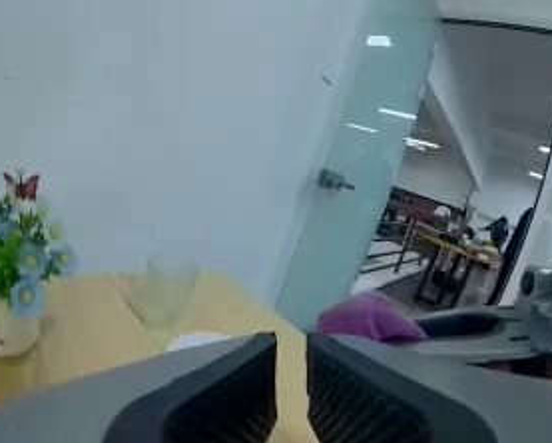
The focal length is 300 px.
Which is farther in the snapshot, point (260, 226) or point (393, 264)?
point (393, 264)

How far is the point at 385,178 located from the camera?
1772 mm

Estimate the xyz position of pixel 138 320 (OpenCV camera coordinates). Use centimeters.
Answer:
(-20.8, 15.2, 43.4)

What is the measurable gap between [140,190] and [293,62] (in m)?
0.708

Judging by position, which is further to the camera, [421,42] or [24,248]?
[421,42]

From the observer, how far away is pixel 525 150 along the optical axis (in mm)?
2986

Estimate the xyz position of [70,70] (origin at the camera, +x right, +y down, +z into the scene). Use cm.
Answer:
(-48.2, -33.5, 57.4)

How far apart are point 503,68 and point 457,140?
1.263 m

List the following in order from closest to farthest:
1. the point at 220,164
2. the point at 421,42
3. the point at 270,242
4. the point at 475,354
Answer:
the point at 475,354 < the point at 220,164 < the point at 270,242 < the point at 421,42

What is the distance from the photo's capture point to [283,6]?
35.08 inches

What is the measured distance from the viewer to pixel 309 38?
3.373 ft

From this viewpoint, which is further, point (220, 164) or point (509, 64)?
point (509, 64)

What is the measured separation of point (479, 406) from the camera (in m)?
0.058

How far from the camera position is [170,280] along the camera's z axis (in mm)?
417

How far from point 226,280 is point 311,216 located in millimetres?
746

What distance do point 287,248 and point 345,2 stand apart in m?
1.119

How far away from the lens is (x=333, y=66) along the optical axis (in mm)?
1173

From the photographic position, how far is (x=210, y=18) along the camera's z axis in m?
0.749

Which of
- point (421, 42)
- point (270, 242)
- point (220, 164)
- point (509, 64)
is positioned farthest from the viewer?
point (509, 64)

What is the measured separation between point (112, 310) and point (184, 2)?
76.7cm

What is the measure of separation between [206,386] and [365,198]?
1689 millimetres

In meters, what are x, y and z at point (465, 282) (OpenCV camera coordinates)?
(2.252, 0.776, 3.235)

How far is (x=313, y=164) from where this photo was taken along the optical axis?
1.286 meters
